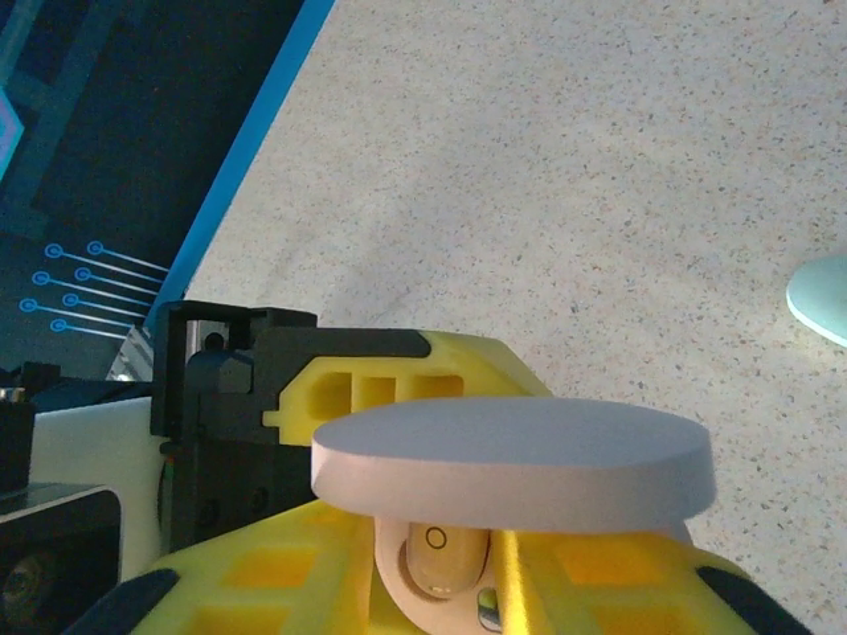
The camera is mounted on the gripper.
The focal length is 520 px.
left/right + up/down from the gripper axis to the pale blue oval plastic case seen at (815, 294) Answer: Right 21.6 centimetres and down 4.0 centimetres.
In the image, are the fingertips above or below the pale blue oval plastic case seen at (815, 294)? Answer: Below.
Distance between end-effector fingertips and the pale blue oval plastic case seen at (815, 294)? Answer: Approximately 29.5 centimetres.
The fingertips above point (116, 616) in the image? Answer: Yes.
